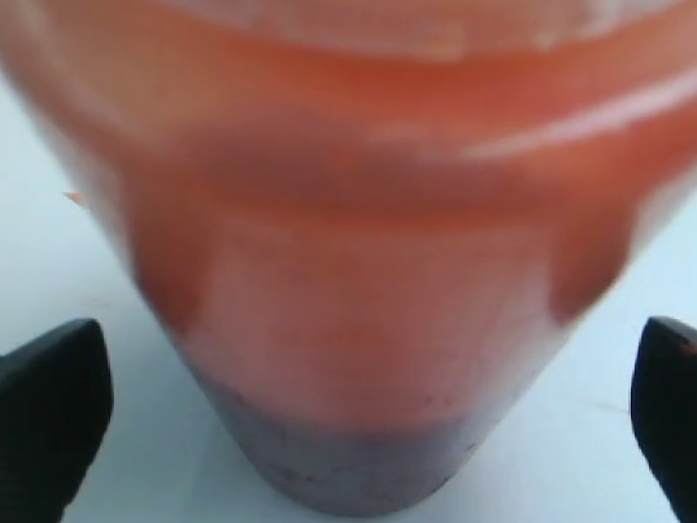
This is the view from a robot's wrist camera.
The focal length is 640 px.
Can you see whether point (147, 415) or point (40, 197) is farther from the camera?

Point (40, 197).

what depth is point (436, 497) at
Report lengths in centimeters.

16.9 centimeters.

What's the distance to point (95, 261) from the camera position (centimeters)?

19.6 centimeters.

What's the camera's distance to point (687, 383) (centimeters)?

9.4 centimeters.

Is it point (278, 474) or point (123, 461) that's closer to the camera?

Point (278, 474).

